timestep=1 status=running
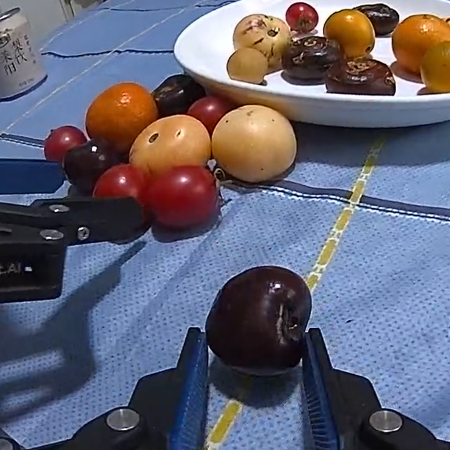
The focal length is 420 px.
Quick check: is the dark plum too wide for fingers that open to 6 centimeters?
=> no
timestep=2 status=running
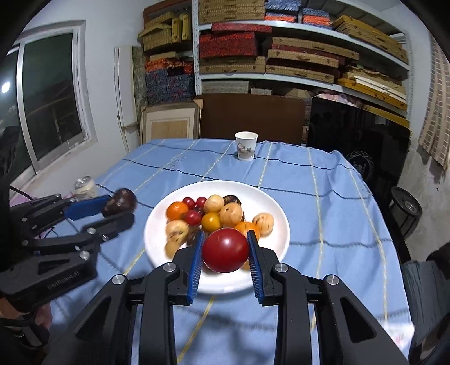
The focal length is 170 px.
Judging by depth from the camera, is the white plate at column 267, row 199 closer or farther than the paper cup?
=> closer
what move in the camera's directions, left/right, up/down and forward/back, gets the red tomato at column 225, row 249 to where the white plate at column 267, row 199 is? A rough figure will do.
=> 9 centimeters to the right, 2 centimeters up, 25 centimeters forward
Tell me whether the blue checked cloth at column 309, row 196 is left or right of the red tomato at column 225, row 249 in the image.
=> right
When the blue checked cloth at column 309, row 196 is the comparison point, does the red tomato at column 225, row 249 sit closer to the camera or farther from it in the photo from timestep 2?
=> closer
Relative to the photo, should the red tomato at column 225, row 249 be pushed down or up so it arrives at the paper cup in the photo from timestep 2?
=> up
